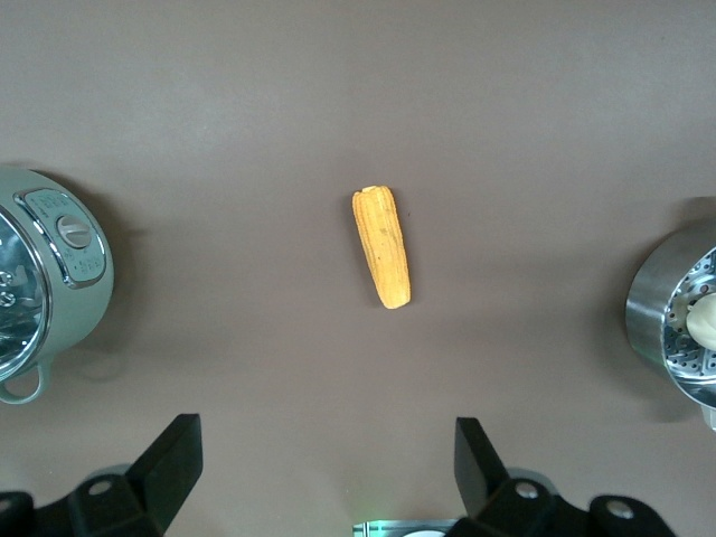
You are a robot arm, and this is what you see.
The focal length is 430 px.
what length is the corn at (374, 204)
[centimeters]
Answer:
Maybe 15.5 centimeters.
